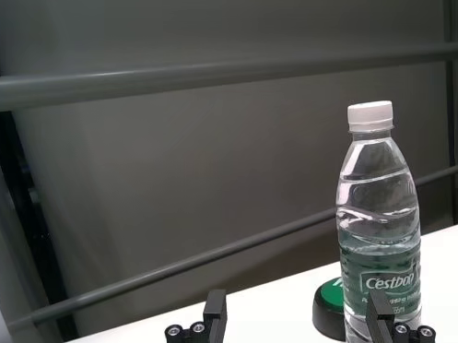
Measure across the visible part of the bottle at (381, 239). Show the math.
Actual span ≈ 5.9 cm
Endpoints: (339, 242), (419, 238)
Span in pixels = √((419 − 339)² + (242 − 238)²) = 80 px
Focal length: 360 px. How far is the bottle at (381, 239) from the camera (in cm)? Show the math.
Depth = focal length × actual span / span in pixels = 360 × 5.9 / 80 = 26.6 cm
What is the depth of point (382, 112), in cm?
25.2
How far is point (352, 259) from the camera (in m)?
0.274
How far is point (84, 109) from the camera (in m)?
0.724
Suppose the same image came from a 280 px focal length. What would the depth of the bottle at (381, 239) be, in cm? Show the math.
Depth = focal length × actual span / span in pixels = 280 × 5.9 / 80 = 20.6 cm
